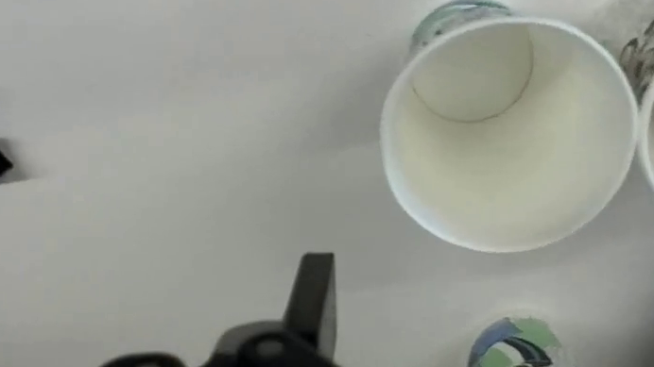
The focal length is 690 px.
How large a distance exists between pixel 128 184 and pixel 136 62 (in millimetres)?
67

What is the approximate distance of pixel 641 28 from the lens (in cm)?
26.2

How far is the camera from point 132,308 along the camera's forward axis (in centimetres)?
40.9

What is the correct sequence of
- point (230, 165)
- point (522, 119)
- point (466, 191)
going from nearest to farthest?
point (466, 191), point (522, 119), point (230, 165)

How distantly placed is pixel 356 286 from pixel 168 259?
0.105 m

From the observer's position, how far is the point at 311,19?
330 mm

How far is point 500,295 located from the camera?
0.393m

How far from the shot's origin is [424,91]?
0.341m

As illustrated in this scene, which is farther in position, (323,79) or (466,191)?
(323,79)

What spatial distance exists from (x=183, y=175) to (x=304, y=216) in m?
0.066

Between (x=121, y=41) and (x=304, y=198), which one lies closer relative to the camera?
(x=121, y=41)

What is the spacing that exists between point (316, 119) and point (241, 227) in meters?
0.076

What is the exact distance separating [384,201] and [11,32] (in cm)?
19.7

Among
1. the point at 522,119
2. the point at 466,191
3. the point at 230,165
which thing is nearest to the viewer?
the point at 466,191

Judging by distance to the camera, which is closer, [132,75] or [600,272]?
[132,75]

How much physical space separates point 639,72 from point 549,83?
0.231 ft

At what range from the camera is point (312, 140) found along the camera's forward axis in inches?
14.05

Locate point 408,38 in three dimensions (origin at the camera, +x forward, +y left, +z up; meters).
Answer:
(0.331, -0.039, 0.070)

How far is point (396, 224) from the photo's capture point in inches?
14.81

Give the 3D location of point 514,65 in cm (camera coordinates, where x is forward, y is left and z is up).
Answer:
(33.3, -9.2, 5.8)

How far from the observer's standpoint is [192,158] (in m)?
0.365

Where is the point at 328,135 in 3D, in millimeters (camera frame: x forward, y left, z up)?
(355, -1, 25)

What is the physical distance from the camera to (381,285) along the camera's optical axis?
394 millimetres
